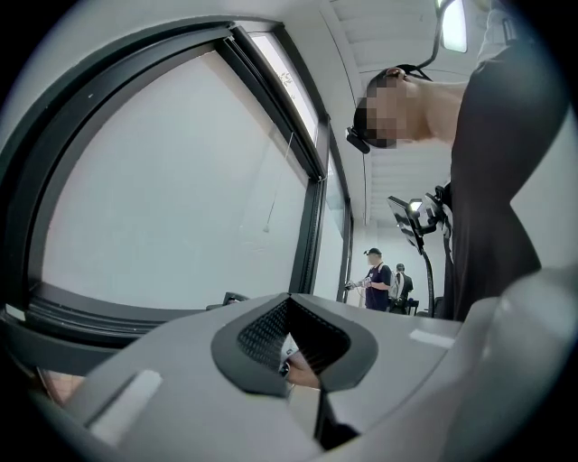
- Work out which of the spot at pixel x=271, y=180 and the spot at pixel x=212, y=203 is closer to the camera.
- the spot at pixel x=212, y=203
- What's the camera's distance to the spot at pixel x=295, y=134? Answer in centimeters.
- 52.4 cm
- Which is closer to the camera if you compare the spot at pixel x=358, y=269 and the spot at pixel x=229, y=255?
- the spot at pixel x=229, y=255
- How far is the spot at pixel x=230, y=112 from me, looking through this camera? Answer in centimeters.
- 32.0 cm
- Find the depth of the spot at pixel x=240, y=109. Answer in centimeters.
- 34.7 cm
